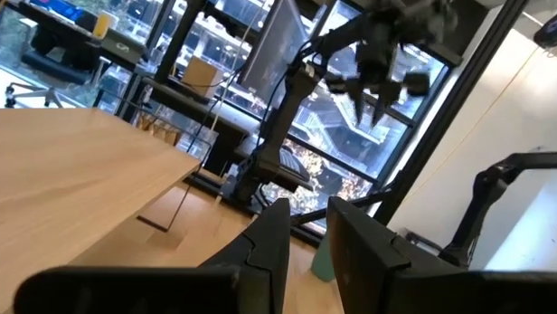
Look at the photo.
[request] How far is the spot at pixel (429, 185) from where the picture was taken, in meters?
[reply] 2.639m
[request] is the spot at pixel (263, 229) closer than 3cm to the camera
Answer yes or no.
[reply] no
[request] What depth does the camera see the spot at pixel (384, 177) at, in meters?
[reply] 3.416m
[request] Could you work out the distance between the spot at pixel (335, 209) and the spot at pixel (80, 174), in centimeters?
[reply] 27.6cm
